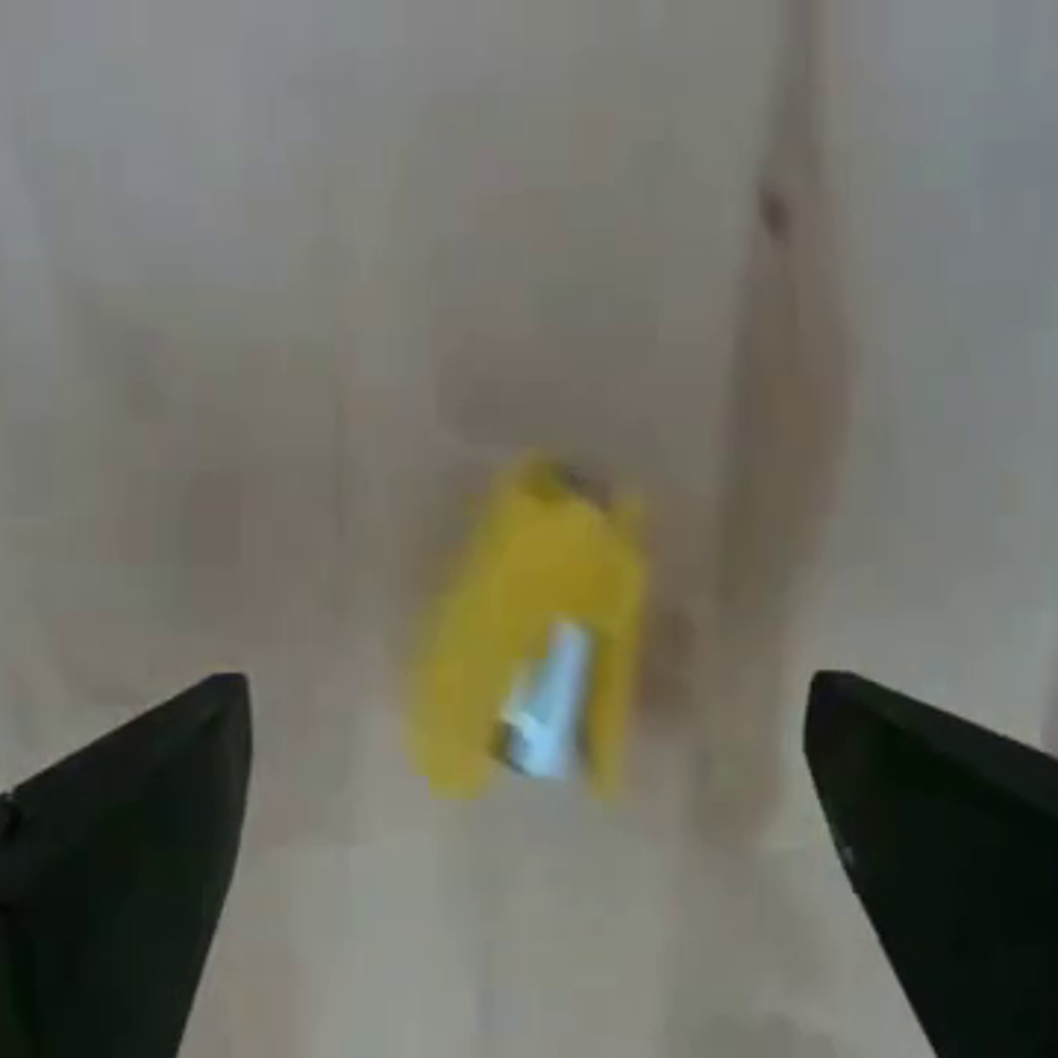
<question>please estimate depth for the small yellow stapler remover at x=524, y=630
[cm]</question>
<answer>Approx. 11.4 cm</answer>
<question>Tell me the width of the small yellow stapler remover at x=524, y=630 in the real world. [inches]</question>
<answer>Approx. 1.1 in</answer>
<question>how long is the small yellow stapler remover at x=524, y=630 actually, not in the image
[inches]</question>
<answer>Approx. 1.6 in</answer>
